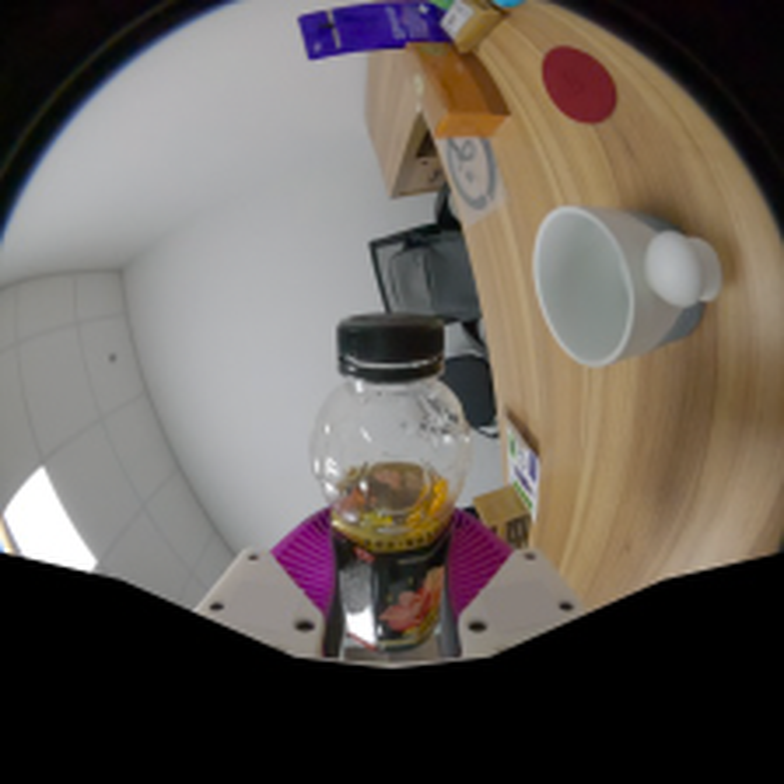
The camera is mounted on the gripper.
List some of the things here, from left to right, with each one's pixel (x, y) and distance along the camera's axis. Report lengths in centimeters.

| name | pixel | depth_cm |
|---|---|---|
| black office chair | [421, 271] | 106.4 |
| small cardboard box | [502, 512] | 53.4 |

